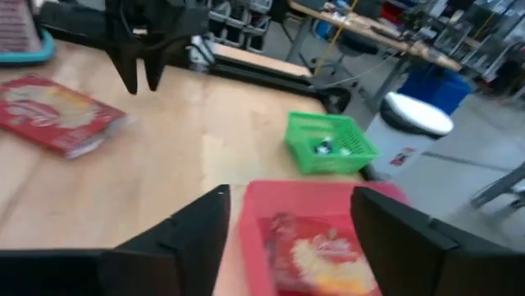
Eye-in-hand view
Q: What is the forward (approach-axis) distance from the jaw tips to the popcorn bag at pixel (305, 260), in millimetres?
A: 132 mm.
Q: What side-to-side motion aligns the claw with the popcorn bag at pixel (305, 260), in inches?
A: Right: 1.4 in.
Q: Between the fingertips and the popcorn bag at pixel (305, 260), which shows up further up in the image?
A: The fingertips.
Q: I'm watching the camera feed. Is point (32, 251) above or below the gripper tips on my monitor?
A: Below.
